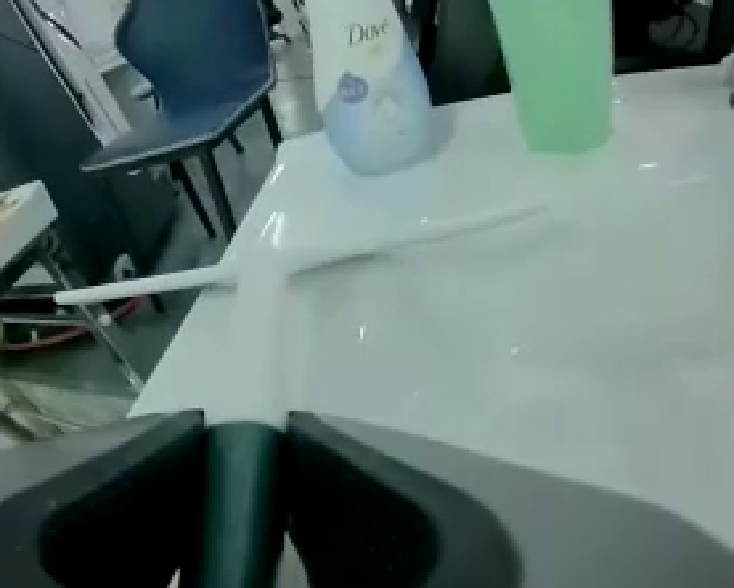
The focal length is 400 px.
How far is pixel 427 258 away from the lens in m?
0.185

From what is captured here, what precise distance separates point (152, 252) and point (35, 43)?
0.679 m

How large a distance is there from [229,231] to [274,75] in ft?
1.346

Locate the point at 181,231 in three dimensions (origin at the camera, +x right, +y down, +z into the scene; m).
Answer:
(-0.603, -0.196, 1.201)

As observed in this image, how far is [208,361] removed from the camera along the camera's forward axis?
0.164 metres

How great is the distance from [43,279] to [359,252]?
54.2 cm

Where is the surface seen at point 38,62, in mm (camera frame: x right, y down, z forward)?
(-793, -568, 659)

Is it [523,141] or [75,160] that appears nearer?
[523,141]

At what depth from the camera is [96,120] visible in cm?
88.2

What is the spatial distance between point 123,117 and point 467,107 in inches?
48.62

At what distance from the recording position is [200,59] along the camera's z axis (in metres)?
0.804

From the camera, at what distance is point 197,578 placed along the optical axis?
0.084 metres

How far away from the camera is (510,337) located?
0.488 ft

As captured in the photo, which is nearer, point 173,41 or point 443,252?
point 443,252

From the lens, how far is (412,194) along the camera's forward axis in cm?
22.1

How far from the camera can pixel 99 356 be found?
0.884 metres

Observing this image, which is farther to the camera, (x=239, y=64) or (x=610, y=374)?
(x=239, y=64)

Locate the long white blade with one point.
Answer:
(136, 287)
